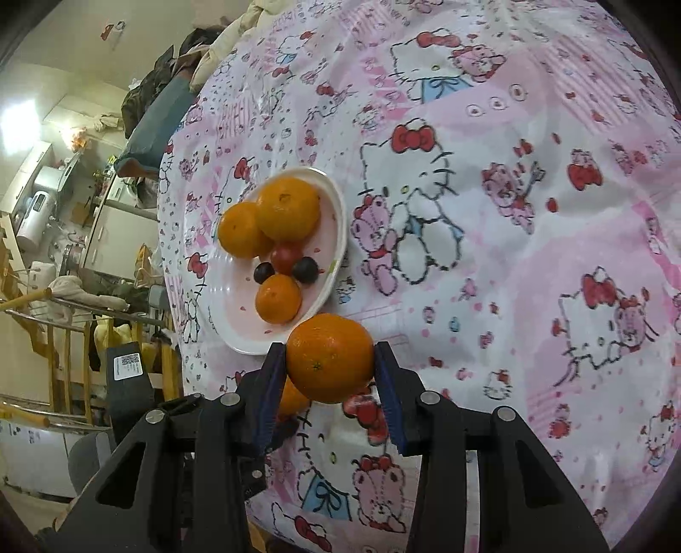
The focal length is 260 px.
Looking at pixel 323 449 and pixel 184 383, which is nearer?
pixel 323 449

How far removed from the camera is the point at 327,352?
109mm

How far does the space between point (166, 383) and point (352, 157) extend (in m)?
1.581

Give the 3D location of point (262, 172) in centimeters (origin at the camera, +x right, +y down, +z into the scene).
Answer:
(-9.0, -14.8, 32.0)

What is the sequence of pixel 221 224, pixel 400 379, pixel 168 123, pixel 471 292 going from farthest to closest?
pixel 168 123
pixel 221 224
pixel 471 292
pixel 400 379

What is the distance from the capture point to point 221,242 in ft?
0.880

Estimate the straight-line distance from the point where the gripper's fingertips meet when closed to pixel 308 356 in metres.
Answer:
0.023

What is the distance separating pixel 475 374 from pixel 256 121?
1.555 ft

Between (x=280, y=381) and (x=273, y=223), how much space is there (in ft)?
0.530

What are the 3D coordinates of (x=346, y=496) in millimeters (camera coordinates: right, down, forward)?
(12, 159, 148)

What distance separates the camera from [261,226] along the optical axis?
0.241 m

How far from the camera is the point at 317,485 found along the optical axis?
0.552 ft

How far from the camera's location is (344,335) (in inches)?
4.45

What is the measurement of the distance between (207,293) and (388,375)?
0.299 m

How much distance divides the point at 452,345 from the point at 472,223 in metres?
0.077

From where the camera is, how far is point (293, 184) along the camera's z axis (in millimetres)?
229

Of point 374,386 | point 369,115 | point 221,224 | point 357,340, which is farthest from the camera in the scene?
point 221,224

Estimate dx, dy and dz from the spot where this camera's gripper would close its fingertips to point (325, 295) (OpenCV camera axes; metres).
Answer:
(-0.005, -0.028, 0.062)

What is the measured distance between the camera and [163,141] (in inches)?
17.85

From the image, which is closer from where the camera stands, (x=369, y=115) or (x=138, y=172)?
(x=369, y=115)

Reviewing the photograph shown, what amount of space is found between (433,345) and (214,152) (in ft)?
1.604

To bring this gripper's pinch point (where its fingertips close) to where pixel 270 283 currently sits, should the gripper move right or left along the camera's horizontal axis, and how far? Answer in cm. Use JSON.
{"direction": "left", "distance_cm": 5.3}

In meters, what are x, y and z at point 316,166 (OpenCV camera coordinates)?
(-0.015, -0.125, 0.260)

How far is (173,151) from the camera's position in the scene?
17.37 inches

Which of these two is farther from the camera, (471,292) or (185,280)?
(185,280)

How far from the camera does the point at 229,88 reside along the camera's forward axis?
456mm

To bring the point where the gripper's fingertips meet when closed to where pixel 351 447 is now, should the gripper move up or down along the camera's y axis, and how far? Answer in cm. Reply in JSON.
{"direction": "down", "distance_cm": 8.5}
